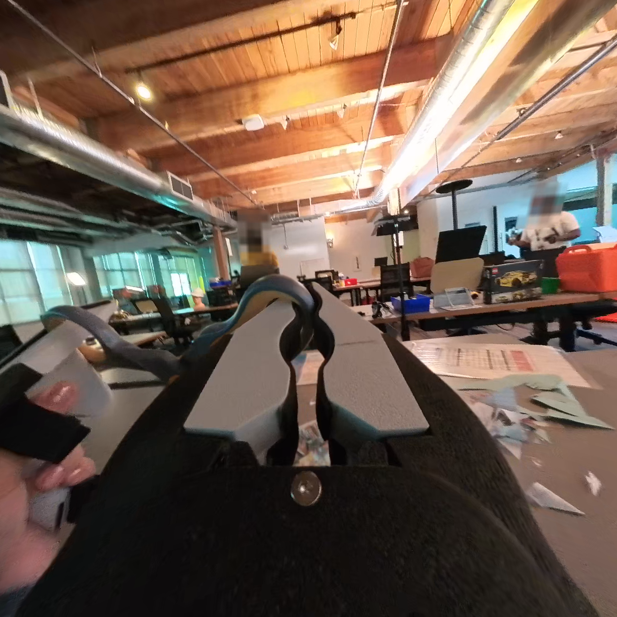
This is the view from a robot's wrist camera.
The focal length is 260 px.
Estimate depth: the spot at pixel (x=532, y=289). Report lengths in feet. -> about 5.9 ft
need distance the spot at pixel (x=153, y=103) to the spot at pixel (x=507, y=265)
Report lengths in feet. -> about 14.4 ft
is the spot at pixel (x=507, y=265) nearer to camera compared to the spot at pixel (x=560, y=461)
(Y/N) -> N
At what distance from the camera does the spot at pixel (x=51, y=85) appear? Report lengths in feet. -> about 9.3 ft
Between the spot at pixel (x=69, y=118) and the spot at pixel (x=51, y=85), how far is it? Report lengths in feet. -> about 1.8 ft
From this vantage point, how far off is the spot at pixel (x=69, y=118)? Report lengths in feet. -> about 10.9 ft
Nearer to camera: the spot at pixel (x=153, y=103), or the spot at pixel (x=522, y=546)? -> the spot at pixel (x=522, y=546)
